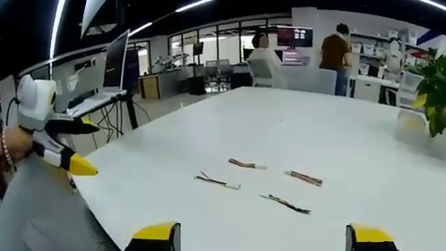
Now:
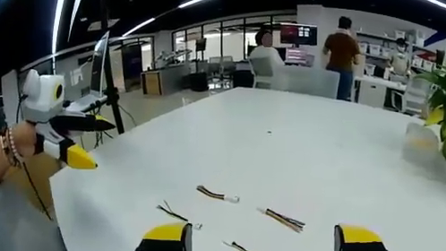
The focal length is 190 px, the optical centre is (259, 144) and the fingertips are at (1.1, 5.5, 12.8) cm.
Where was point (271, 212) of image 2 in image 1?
[295, 173]
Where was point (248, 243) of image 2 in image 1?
[281, 194]
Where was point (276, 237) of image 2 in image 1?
[303, 189]
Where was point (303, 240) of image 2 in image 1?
[324, 192]
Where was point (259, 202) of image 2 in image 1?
[283, 166]
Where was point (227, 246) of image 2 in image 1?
[264, 199]
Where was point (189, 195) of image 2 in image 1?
[223, 166]
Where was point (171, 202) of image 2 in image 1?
[207, 172]
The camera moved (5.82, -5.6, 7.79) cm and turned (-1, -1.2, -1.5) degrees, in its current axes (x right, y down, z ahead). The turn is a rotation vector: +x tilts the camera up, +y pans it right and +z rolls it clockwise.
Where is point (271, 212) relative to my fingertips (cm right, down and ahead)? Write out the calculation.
Match in image 1: (295, 173)
Lens distortion: too large to triangulate
Estimated depth ≈ 29.6 cm
Right of the camera ≈ 1.9 cm
Down from the camera ≈ 11.2 cm
Offset = (right, down, depth) - fingertips = (1.9, 11.2, 29.6) - (1.1, 5.5, 12.8) = (0.8, 5.7, 16.8) cm
Between the fingers? no
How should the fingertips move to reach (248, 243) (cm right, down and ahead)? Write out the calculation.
Match in image 1: (281, 194)
Lens distortion: too large to triangulate
Estimated depth ≈ 24.3 cm
Right of the camera ≈ -1.6 cm
Down from the camera ≈ 14.0 cm
Offset = (right, down, depth) - fingertips = (-1.6, 14.0, 24.3) - (1.1, 5.5, 12.8) = (-2.7, 8.5, 11.5) cm
Between the fingers? no
